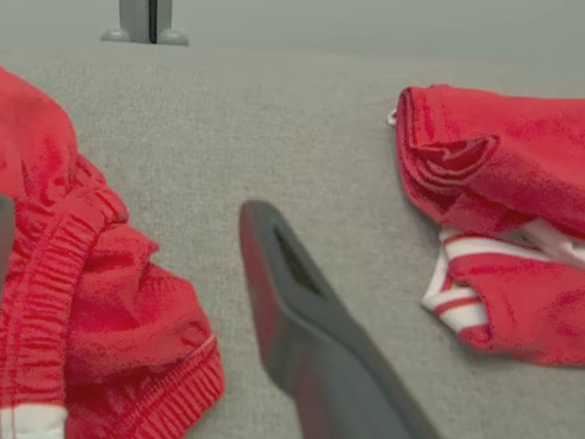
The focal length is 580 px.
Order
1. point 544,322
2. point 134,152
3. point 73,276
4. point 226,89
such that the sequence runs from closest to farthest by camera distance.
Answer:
point 73,276, point 544,322, point 134,152, point 226,89

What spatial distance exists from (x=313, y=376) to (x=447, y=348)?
0.155 meters

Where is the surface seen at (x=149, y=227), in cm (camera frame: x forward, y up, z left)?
(24.2, -0.3, 6.0)

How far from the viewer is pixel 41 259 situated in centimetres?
15.6

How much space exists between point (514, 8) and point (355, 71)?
379 millimetres

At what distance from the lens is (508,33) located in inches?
28.08

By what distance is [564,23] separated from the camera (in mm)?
709

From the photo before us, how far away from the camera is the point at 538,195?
0.237 m

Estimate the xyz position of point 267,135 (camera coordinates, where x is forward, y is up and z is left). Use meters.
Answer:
(0.313, 0.045, 0.013)

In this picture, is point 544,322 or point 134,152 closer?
point 544,322

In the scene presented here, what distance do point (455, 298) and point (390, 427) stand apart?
16.4cm

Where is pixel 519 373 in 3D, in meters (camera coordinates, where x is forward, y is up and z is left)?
(0.226, -0.051, -0.074)

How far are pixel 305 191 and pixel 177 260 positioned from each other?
0.250 ft

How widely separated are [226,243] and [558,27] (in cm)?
60.3

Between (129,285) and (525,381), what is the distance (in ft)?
0.458

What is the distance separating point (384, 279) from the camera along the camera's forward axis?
246 millimetres

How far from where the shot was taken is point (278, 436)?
0.621 feet

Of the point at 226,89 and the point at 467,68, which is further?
the point at 467,68

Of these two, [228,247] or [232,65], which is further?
[232,65]

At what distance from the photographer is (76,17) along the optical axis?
0.655 metres

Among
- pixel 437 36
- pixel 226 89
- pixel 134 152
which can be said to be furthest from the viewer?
pixel 437 36

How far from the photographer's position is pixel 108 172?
26.5 centimetres

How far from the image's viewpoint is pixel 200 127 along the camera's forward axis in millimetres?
310
